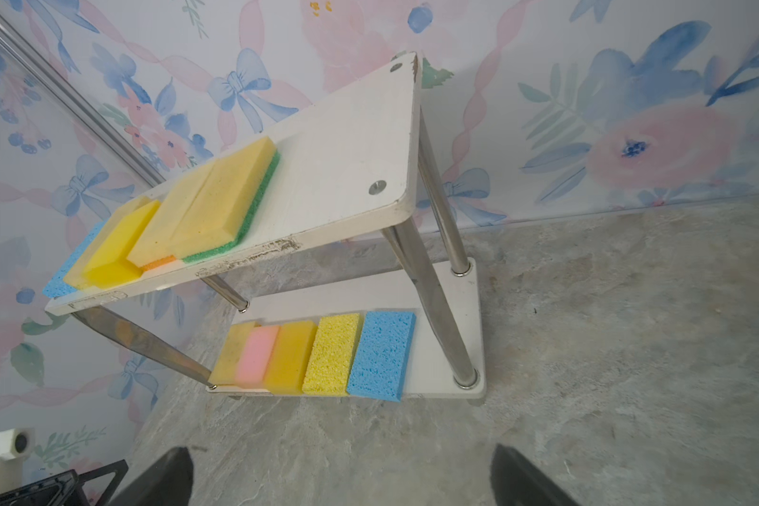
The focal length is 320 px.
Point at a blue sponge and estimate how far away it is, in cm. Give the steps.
Pixel: (379, 364)
Edges: (373, 398), (389, 311)
Size in pixels = √((389 − 373)² + (398 − 311)²) = 88 px
Physical size ≈ 11.9 cm
Distance = focal length × physical size / size in pixels = 320 × 11.9 / 88 = 43.3 cm
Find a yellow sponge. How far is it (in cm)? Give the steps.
Pixel: (338, 328)
Edges: (323, 395), (341, 315)
Size in pixels = √((341 − 323)² + (395 − 315)²) = 82 px
Physical size ≈ 12.0 cm
Distance = focal length × physical size / size in pixels = 320 × 12.0 / 82 = 46.8 cm
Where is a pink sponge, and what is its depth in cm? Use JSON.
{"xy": [259, 345], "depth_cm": 56.6}
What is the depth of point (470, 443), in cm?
40.7
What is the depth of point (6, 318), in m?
0.605
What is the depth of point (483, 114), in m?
0.464
